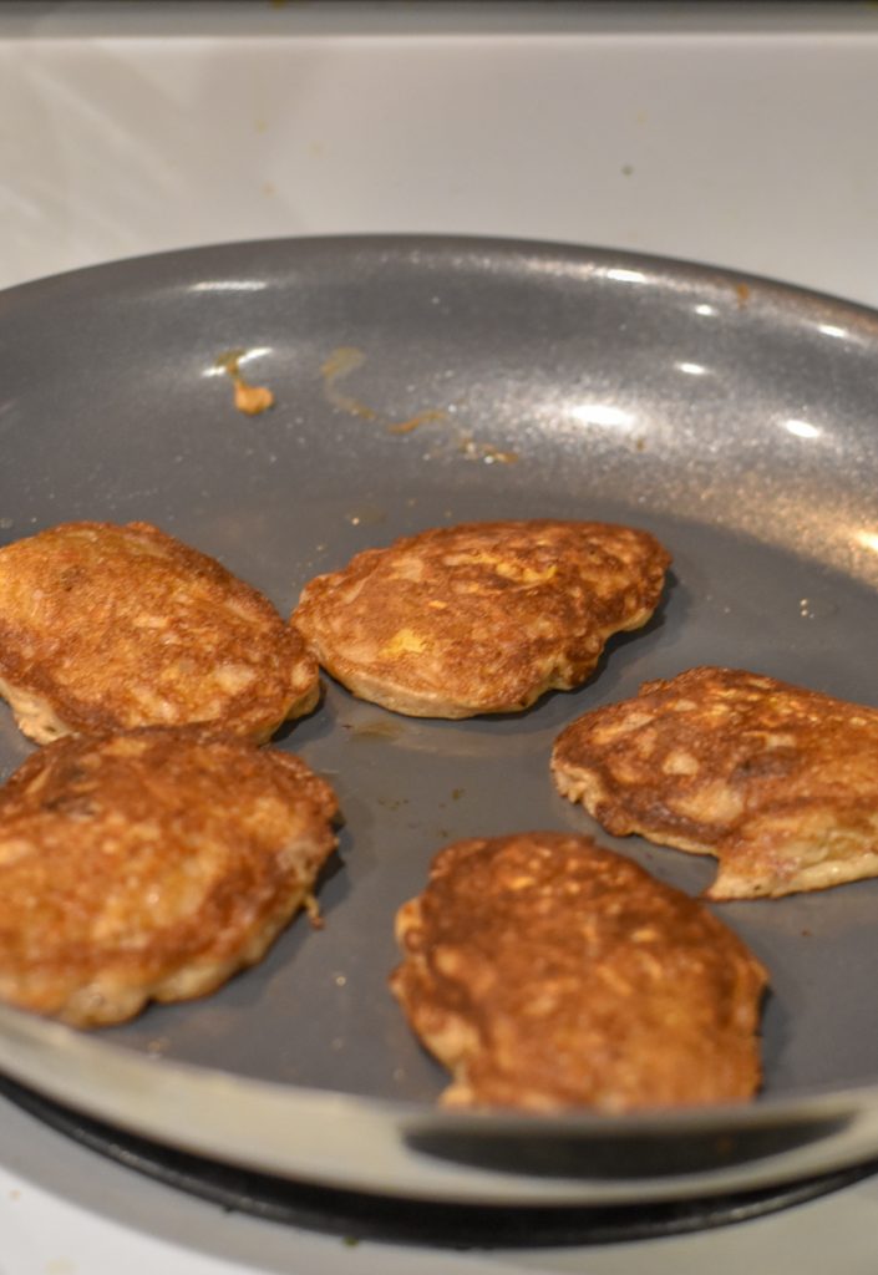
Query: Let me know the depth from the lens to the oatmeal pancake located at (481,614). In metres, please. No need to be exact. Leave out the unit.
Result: 0.58
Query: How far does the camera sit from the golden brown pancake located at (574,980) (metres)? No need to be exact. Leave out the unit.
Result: 0.49
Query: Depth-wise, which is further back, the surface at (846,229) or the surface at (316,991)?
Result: surface at (846,229)
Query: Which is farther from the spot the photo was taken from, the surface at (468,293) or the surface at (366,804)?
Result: surface at (468,293)
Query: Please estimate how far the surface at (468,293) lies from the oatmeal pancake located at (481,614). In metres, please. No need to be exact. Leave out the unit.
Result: 0.13
